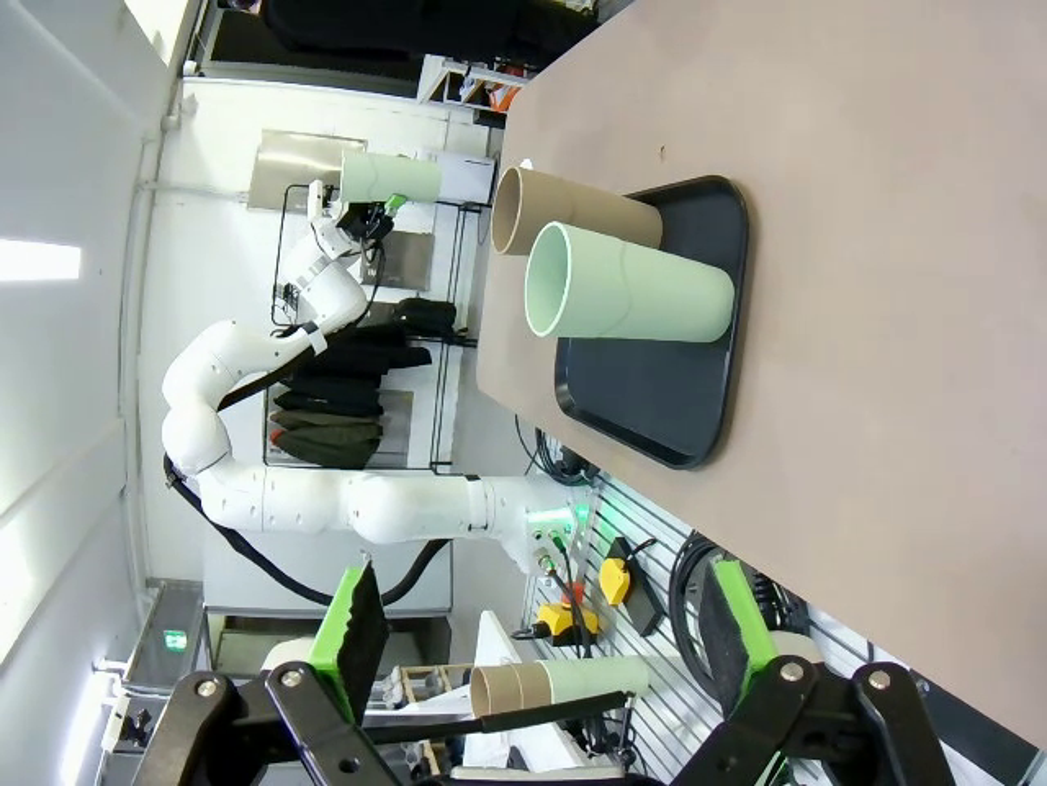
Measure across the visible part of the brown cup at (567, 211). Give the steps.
Real span: about 16.6 cm
Edges: (493, 211), (656, 211)
Span in the image = 656 - 493 = 163 px
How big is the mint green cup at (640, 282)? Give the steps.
Real span: about 17.3 cm
Edges: (525, 279), (733, 286)
Span in the image = sqrt((733 - 525)^2 + (286 - 279)^2) = 208 px
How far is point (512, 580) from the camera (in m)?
3.224
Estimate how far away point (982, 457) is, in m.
0.262
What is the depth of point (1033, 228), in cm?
22.7
